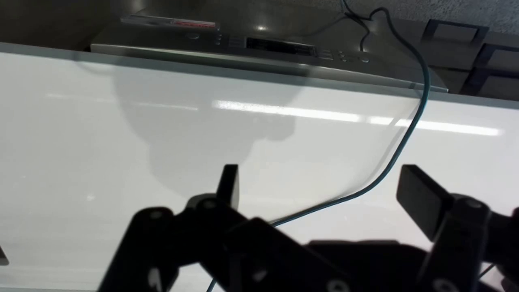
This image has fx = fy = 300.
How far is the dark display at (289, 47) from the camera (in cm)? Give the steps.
Physical span ~ 11.9 cm
Endpoints: (246, 42), (314, 51)
Span in the image = sqrt((314 - 246)**2 + (51 - 42)**2) = 69 px
Depth = focal length * physical span / span in the image = 300 * 11.9 / 69 = 51.7 cm
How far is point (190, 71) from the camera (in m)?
0.436
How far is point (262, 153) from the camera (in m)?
0.515
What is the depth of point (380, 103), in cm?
46.6
